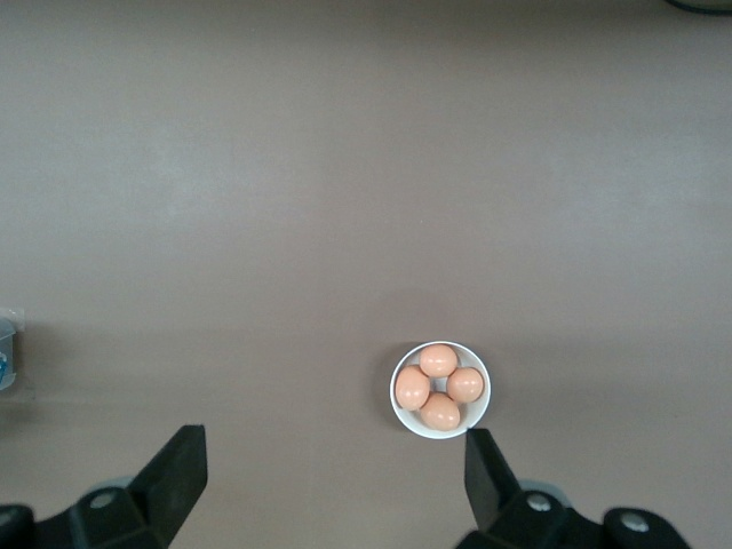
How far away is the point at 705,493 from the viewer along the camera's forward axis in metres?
0.584

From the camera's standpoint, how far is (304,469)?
58.0 centimetres

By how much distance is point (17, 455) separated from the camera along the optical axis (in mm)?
577

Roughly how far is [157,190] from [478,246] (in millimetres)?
407

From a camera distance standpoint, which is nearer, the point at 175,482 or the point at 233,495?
the point at 175,482

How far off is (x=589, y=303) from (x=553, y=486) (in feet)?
0.814

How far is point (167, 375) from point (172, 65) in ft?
1.270

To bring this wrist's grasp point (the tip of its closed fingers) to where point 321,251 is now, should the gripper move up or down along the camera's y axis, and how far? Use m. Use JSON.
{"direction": "up", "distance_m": 0.091}

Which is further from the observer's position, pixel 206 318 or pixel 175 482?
pixel 206 318

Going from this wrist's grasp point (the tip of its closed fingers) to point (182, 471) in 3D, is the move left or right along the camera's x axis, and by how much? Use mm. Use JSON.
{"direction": "left", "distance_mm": 44}

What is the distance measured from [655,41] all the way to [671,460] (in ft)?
1.753

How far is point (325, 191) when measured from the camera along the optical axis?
1.800 feet

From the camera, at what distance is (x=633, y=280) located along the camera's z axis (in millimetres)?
559

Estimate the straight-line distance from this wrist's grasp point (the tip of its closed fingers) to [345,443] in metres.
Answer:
0.443

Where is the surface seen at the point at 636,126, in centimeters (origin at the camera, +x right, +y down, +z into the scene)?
(33.1, -18.6, 54.2)

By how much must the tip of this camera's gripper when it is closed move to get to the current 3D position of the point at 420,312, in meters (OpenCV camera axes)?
(0.076, -0.013, 0.398)

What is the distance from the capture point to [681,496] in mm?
585

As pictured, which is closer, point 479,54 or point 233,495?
point 479,54

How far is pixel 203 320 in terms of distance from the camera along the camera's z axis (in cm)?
56.3

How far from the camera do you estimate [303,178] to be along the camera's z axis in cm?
54.7

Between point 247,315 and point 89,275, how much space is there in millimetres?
207

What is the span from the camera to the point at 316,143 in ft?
1.782

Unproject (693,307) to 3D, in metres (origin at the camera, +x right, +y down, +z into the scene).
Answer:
(0.417, 0.040, 0.563)

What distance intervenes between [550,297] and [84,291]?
1.949ft

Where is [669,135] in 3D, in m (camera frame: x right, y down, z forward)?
(0.373, -0.175, 0.544)
